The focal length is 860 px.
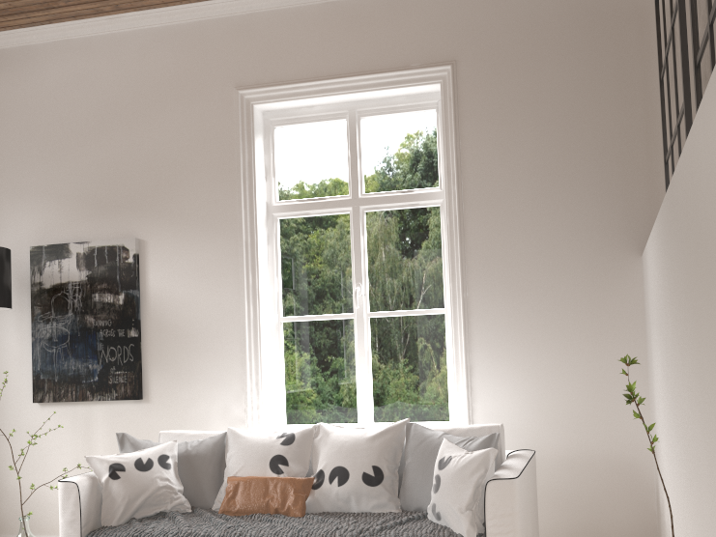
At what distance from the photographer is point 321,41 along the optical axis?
4.71m

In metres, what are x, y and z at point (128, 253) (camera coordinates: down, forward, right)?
(-0.08, 4.90, -1.28)

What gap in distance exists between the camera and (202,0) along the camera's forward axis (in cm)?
483

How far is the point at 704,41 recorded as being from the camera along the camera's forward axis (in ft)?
7.56

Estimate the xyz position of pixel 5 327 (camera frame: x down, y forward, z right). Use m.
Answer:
(0.35, 5.13, -2.07)

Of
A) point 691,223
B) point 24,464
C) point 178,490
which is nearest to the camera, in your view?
point 691,223

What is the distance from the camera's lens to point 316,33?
4724 millimetres

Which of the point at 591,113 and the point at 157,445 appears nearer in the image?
the point at 157,445

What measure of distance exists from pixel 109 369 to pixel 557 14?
3.08m

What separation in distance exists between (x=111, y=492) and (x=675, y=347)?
251cm

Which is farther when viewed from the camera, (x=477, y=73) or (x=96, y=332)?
(x=96, y=332)

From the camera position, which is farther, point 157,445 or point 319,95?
point 319,95

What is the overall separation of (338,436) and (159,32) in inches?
103

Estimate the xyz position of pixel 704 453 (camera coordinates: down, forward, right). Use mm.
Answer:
(376, 1696, 705)

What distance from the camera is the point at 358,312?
4705 mm

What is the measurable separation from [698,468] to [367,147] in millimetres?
3234

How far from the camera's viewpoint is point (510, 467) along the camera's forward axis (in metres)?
3.33

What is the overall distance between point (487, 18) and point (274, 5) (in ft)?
3.86

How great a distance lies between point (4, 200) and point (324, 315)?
2.05 m

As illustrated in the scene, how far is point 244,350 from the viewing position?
4.68 meters

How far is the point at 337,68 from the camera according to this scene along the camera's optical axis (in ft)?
15.3

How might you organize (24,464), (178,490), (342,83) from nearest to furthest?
(178,490) < (342,83) < (24,464)

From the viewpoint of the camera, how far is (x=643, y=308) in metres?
4.11
